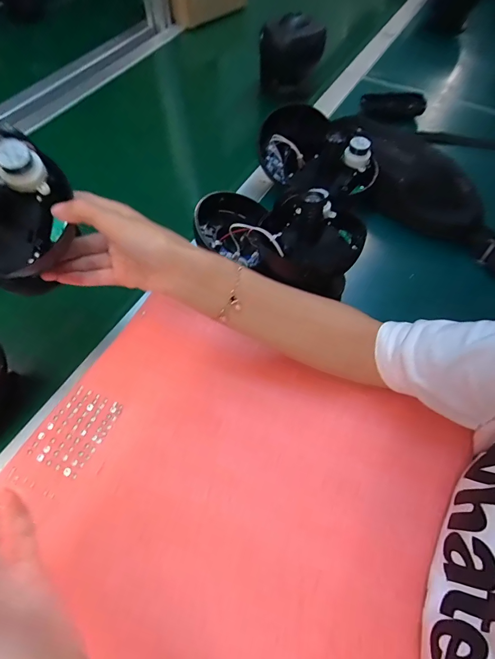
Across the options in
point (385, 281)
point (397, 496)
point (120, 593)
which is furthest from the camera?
point (385, 281)

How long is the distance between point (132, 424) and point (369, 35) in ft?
4.812

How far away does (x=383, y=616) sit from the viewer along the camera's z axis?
0.940ft

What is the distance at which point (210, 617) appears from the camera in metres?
0.284

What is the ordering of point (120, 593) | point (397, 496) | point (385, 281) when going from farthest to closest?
point (385, 281) > point (397, 496) > point (120, 593)

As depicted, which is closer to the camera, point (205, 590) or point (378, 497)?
point (205, 590)

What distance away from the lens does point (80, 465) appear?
34.5 centimetres

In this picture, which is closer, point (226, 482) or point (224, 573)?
point (224, 573)

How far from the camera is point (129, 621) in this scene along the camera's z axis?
271mm

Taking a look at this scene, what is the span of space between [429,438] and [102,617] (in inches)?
11.77

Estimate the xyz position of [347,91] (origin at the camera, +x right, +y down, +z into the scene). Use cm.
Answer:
(20.1, -47.7, 74.3)

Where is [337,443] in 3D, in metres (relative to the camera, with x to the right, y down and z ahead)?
(0.085, 0.108, 0.350)

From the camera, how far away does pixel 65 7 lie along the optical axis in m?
1.170

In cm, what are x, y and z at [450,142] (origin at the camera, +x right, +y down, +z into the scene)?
(32.8, -30.1, 59.9)

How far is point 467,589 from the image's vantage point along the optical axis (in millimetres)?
255

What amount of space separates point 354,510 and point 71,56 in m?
1.639

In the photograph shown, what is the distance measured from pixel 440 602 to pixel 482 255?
0.384m

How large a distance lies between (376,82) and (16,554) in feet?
2.677

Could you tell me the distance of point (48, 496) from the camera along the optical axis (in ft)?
1.081

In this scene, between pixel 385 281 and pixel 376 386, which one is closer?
pixel 376 386

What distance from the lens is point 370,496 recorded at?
330 millimetres

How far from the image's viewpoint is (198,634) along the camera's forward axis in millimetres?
275

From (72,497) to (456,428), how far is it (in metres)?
0.348
